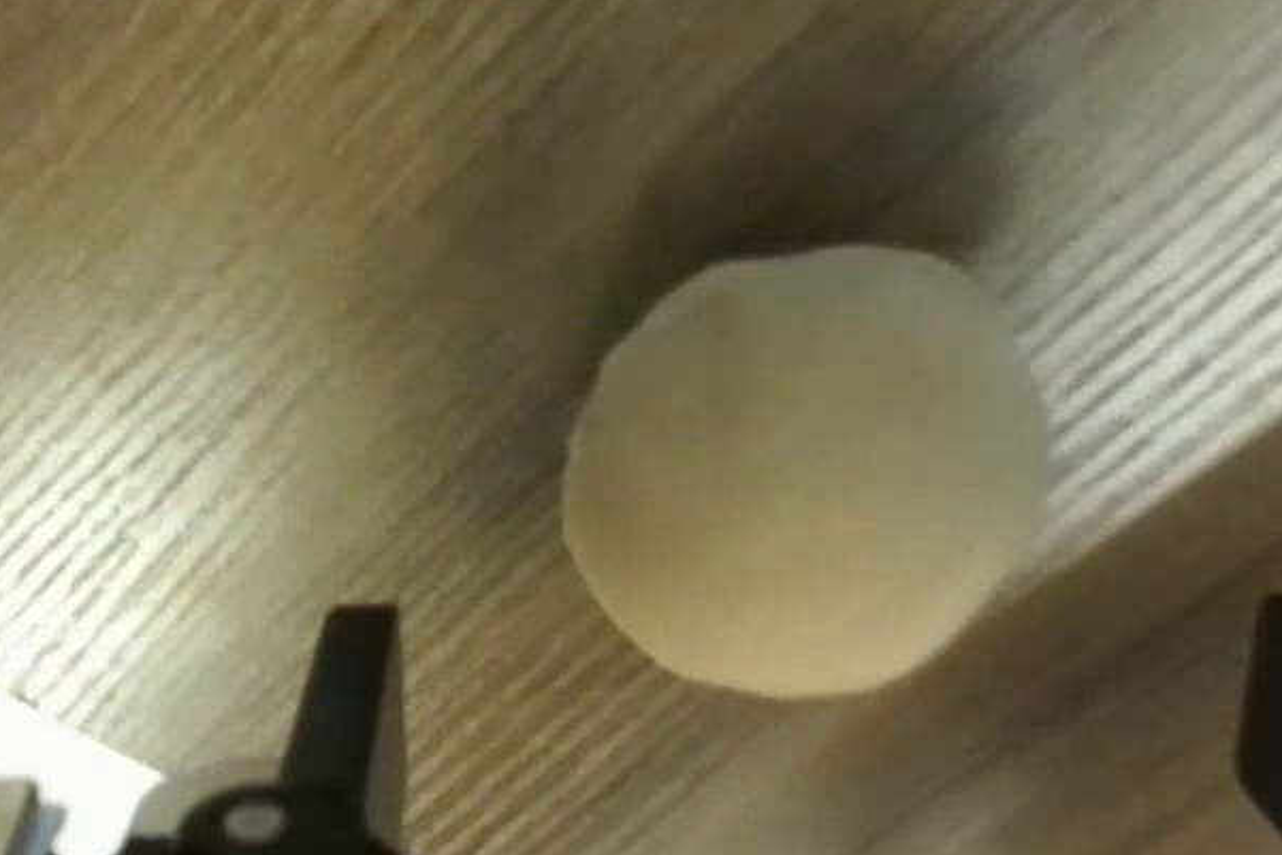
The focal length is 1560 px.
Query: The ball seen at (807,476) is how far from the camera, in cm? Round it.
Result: 15 cm.
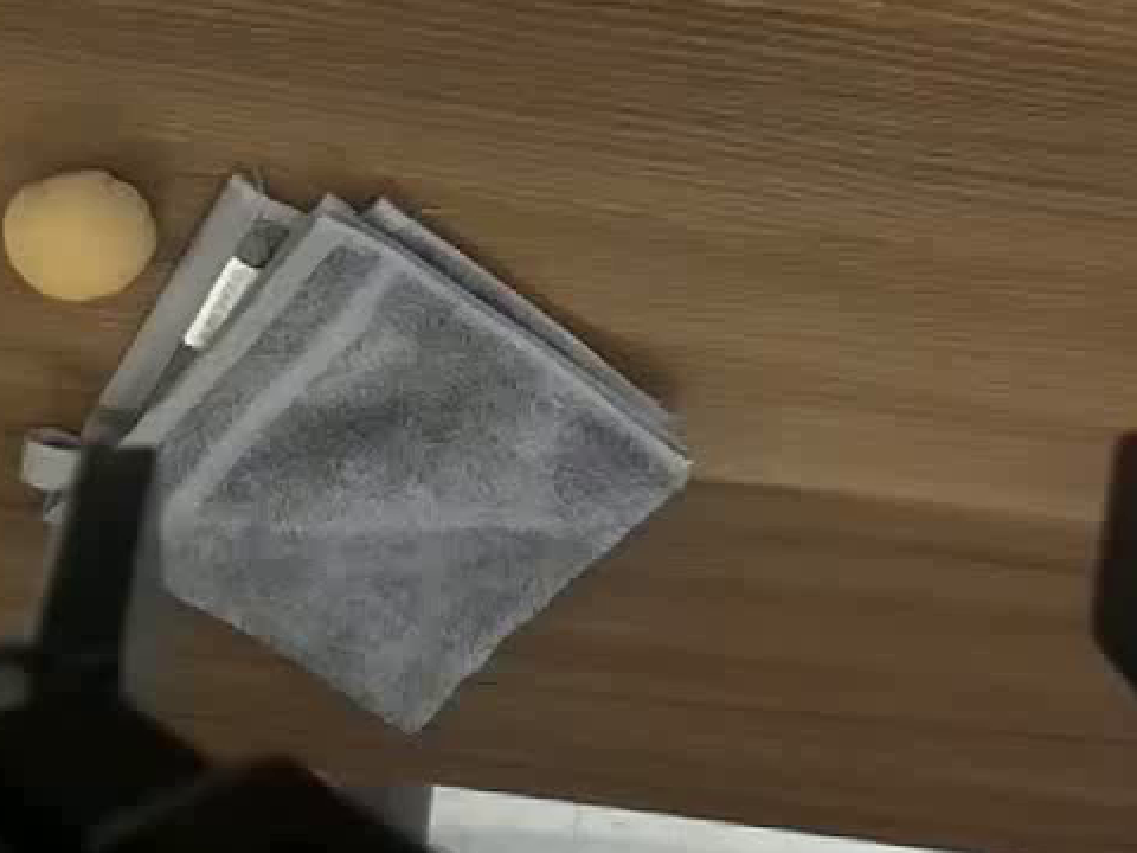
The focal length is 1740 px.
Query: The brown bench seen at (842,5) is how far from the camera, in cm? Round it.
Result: 56 cm.
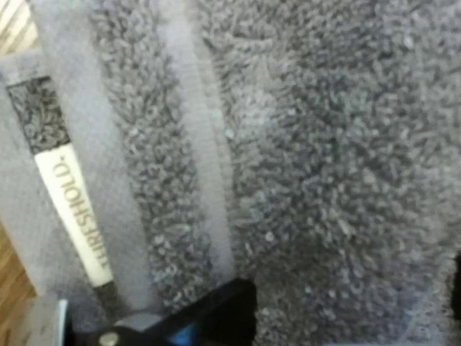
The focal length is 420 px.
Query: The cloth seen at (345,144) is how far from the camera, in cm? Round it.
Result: 12 cm.
